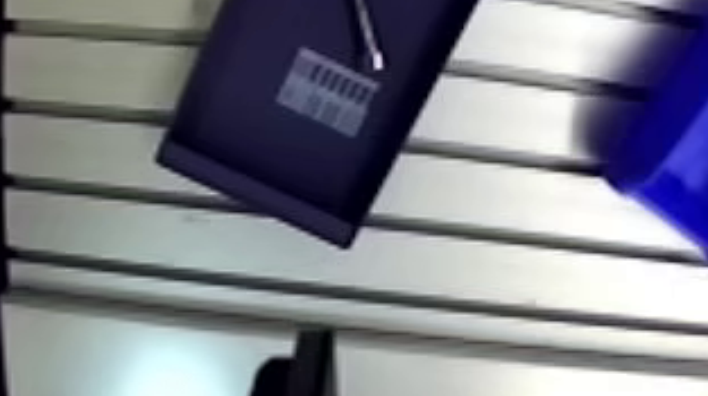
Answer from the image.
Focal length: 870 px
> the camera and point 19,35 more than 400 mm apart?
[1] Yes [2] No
1
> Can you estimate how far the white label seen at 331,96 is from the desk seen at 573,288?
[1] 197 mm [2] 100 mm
1
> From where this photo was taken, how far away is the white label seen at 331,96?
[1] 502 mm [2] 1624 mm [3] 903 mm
1
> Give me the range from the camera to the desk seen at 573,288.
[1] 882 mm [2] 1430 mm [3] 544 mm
3
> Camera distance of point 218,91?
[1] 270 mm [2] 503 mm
2
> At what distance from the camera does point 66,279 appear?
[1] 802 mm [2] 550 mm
2
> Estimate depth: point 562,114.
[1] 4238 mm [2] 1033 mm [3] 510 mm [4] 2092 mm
3
